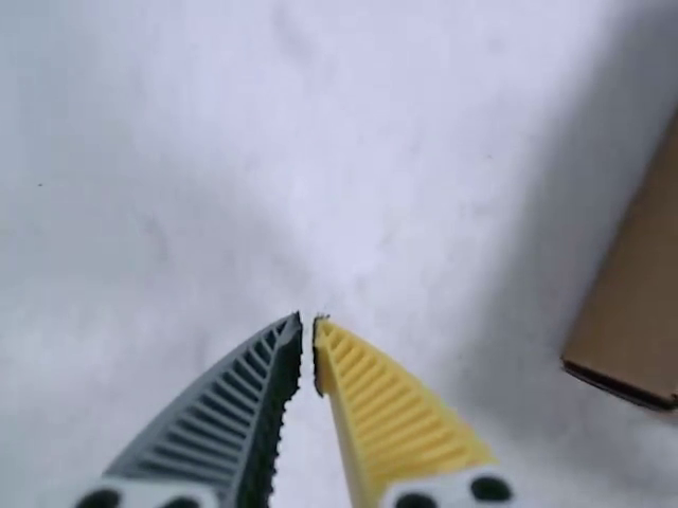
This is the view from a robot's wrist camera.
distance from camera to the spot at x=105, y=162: 6.5 inches
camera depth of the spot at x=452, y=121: 7.0 inches
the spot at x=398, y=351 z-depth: 6.7 inches
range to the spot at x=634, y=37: 7.3 inches
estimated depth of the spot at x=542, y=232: 7.0 inches
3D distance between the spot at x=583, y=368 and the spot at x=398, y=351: 2.5 inches
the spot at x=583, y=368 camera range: 6.5 inches
